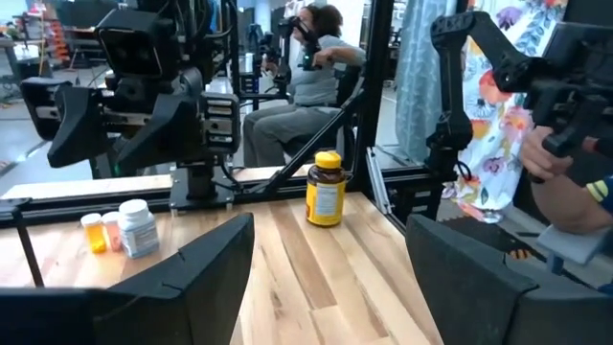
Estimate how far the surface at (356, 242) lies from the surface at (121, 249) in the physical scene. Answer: About 401 mm, straight-line.
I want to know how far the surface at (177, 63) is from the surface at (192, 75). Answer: approx 17 mm
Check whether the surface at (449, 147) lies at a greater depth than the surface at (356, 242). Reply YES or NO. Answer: YES
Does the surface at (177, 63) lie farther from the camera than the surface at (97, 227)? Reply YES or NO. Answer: NO
